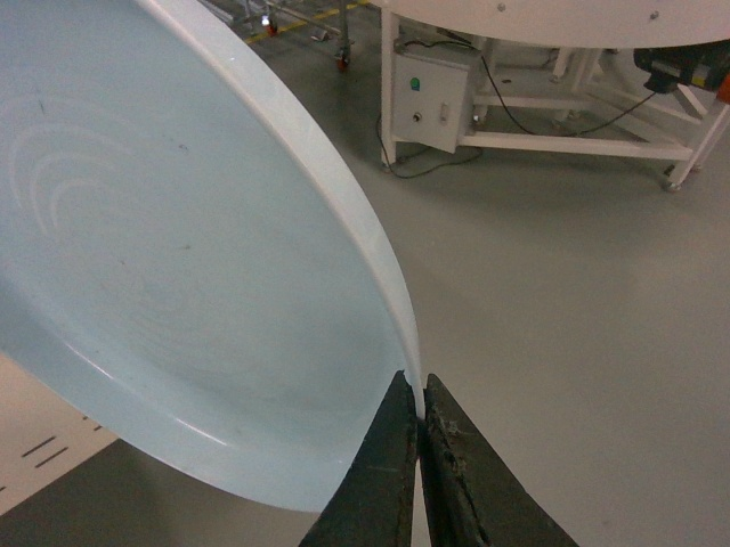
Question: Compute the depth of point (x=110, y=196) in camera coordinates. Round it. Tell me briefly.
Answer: Point (x=110, y=196) lies at roughly 5 inches from the camera.

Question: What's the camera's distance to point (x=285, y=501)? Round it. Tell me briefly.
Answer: The camera sees point (x=285, y=501) at a depth of 6 inches.

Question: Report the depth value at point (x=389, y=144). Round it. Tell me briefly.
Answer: The z-distance from the camera to point (x=389, y=144) is 68 inches.

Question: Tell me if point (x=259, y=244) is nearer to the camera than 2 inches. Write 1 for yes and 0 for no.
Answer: 0

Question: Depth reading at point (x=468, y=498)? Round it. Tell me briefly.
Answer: The camera sees point (x=468, y=498) at a depth of 3 inches.

